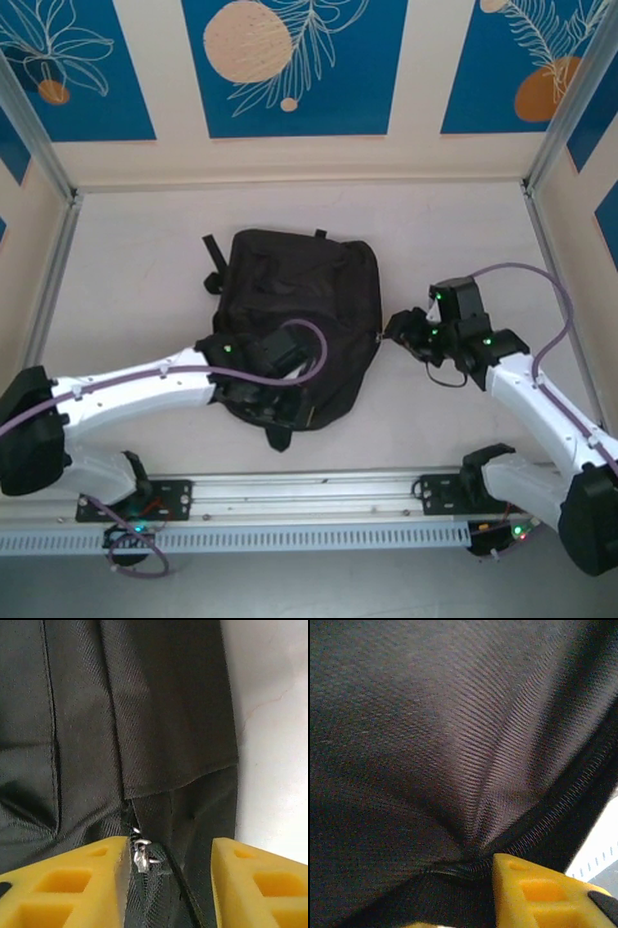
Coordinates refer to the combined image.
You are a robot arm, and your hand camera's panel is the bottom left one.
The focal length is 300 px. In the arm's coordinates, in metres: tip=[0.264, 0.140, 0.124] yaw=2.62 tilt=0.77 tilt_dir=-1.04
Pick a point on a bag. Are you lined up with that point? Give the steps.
Bag: pixel (77, 697)
Where the gripper would land, going straight down: (293, 784)
Gap right in the image ≈ -0.053 m
Gap up in the image ≈ 0.049 m
Image right, in the arm's axes = (cos(yaw), sin(yaw)) = (cos(2.62), sin(2.62)) = (-0.867, 0.498)
Image up, in the arm's axes = (-sin(yaw), cos(yaw)) = (-0.498, -0.867)
Move = gap right × image right + gap up × image up = -0.053 × (-0.867, 0.498) + 0.049 × (-0.498, -0.867) = (0.022, -0.069) m
Target = tip + move = (0.264, 0.140) + (0.022, -0.069) = (0.286, 0.071) m
Distance to move = √(0.022² + (-0.069)²) = 0.072 m
Lined up (within 0.02 m)? 0.072 ≥ 0.02, so no
